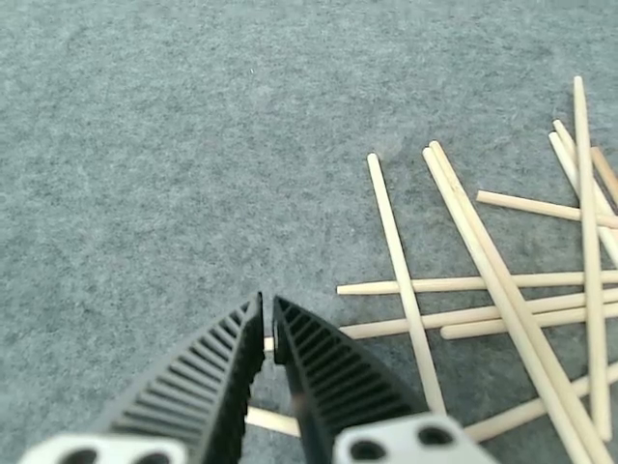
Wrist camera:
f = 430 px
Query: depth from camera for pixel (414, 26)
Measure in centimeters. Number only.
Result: 27.7
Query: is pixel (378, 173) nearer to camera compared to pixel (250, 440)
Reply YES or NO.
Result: NO
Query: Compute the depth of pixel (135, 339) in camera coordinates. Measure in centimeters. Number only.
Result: 17.6
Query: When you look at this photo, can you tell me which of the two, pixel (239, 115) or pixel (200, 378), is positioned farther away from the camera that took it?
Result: pixel (239, 115)
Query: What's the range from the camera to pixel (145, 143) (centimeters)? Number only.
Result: 23.6
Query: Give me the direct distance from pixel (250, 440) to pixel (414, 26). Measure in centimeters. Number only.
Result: 25.5
